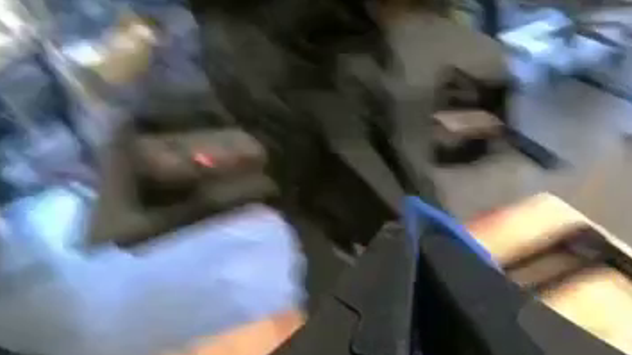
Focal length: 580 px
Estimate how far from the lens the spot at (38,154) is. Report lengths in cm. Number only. 327
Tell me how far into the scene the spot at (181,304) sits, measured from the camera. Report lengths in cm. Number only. 227
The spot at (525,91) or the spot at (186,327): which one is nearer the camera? spot at (186,327)
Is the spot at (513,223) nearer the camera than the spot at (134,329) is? yes
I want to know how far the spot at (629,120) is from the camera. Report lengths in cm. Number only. 251
